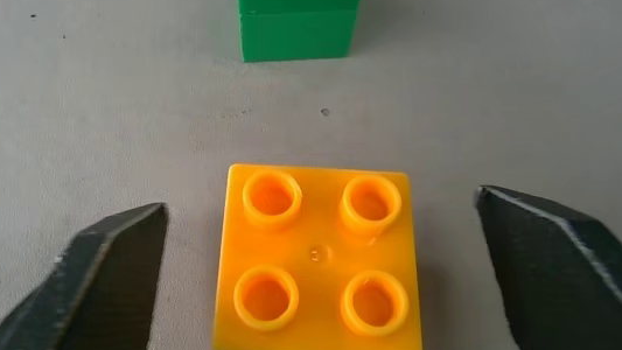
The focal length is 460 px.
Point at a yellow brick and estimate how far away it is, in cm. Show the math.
Pixel: (318, 268)
Edge pixels: (218, 263), (416, 272)
Apparent size = √((416 - 218)² + (272 - 263)²) = 198 px
True size ≈ 3.8 cm
Distance = focal length × true size / apparent size = 460 × 3.8 / 198 = 8.8 cm
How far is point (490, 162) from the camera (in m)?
0.120
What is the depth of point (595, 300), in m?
0.064
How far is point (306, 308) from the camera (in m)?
0.084
